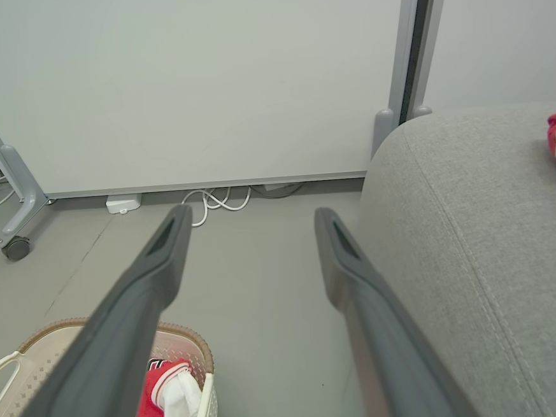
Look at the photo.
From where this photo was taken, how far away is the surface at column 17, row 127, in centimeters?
roughly 72.0 cm
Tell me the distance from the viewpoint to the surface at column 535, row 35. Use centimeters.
roughly 60.5 cm
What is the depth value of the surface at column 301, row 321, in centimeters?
roughly 59.1 cm
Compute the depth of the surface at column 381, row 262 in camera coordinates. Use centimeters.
roughly 38.9 cm
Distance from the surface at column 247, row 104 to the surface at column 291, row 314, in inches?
roughly 18.0 in
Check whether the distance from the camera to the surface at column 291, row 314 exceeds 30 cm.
yes
